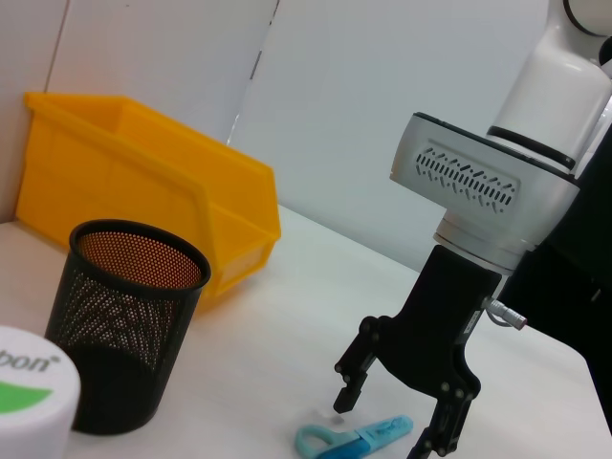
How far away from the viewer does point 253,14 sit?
785mm

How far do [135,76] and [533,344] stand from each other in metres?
0.58

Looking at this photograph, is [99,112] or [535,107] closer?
[535,107]

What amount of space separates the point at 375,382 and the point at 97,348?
0.892 ft

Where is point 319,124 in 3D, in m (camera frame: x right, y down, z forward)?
(0.030, -0.159, 0.864)

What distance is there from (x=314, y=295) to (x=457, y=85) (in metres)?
0.38

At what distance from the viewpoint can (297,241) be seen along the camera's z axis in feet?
2.55

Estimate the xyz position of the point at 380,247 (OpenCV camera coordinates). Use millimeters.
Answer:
(123, 23, 888)

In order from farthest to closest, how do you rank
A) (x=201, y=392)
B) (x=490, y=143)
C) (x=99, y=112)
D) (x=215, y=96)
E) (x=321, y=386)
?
(x=215, y=96)
(x=99, y=112)
(x=321, y=386)
(x=201, y=392)
(x=490, y=143)

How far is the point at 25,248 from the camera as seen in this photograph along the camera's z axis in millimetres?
504

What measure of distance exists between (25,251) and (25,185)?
6.4 cm

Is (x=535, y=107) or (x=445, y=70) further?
(x=445, y=70)

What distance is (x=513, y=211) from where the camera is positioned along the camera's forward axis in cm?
32.2

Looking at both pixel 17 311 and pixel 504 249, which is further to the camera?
pixel 17 311

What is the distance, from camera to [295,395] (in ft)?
1.49

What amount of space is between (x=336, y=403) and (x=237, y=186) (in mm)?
245

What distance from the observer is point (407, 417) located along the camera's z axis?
0.47m

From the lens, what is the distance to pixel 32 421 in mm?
97

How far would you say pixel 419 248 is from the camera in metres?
0.87

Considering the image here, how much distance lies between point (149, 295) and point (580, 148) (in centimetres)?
26.0

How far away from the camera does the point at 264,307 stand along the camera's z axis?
1.868 ft

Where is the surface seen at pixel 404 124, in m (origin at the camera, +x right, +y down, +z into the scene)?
(0.149, -0.153, 0.833)

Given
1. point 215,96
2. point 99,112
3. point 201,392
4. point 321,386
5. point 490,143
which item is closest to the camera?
point 490,143
